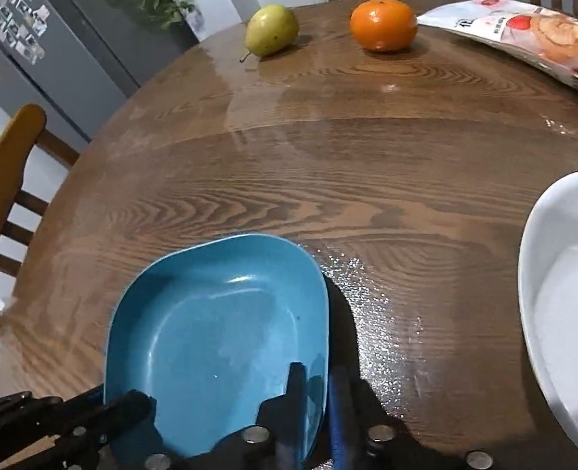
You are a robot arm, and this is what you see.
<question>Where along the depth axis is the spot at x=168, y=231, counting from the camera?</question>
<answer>222 mm</answer>
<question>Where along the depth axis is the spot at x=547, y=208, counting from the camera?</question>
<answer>88 mm</answer>
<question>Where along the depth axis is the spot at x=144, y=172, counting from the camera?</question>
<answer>286 mm</answer>
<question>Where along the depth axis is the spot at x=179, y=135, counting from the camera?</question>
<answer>298 mm</answer>
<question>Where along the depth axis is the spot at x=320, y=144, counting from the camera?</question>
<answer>212 mm</answer>
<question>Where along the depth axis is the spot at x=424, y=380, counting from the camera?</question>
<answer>115 mm</answer>
